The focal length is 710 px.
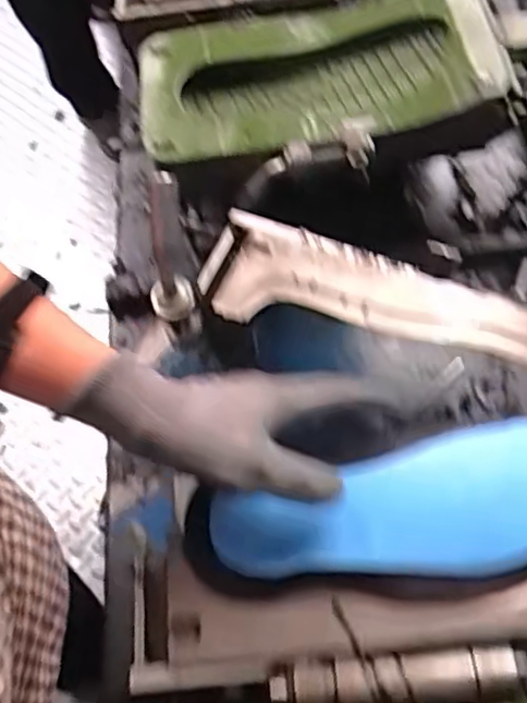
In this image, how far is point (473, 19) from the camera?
0.659m

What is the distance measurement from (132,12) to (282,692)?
2.174ft

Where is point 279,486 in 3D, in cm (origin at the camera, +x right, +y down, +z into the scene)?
(1.0, 8.1, 44.2)

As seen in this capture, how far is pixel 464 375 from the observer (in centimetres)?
68.8

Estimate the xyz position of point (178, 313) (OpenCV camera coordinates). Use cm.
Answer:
(-7.2, -3.3, 60.1)

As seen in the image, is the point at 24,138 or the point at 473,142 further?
the point at 24,138

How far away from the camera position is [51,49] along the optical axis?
61.94 inches

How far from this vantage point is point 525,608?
1.515 feet

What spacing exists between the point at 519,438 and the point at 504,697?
0.519 feet

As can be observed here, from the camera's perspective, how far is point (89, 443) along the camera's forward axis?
136.4cm

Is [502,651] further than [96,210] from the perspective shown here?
No

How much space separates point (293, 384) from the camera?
47.4 cm

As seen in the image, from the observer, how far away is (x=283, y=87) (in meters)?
0.693

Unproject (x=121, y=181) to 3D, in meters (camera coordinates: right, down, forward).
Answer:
(-0.165, -0.198, 0.823)

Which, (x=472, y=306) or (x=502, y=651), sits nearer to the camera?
(x=502, y=651)

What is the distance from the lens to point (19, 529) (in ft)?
1.931

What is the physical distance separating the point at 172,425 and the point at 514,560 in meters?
0.229

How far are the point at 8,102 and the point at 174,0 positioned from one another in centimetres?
129.1

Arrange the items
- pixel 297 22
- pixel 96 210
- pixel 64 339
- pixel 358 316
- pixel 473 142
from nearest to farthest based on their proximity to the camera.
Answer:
1. pixel 64 339
2. pixel 358 316
3. pixel 473 142
4. pixel 297 22
5. pixel 96 210

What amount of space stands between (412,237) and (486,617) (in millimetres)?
438

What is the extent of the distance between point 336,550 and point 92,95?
4.538ft

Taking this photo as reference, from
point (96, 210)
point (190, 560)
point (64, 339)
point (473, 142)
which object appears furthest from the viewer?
point (96, 210)

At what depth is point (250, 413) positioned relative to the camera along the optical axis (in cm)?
45.5
